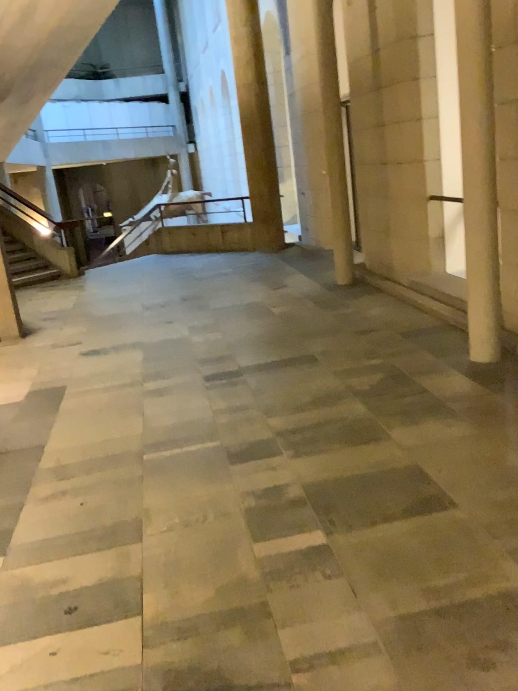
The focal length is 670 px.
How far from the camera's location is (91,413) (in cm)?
462

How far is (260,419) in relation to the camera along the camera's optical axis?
416 centimetres

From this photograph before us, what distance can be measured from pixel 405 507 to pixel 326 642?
888 mm

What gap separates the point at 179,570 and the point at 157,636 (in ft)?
1.23

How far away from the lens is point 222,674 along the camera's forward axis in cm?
213

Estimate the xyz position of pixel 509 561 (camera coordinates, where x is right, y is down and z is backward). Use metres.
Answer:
(0.93, 0.80, -2.50)

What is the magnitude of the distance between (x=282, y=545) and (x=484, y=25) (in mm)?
3301

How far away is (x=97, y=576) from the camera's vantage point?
2.73m

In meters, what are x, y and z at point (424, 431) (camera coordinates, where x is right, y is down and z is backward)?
(0.91, 0.47, -3.69)

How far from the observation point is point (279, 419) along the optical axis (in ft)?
13.5

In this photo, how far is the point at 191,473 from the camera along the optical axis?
356 centimetres

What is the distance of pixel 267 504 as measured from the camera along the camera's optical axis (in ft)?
10.3

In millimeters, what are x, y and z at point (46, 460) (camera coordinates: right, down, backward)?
(-1241, 671, -3942)

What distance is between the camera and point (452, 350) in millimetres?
4988

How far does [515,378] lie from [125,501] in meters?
2.61

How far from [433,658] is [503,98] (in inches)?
146

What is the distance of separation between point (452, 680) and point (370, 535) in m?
0.81

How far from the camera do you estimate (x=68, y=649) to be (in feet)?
7.64
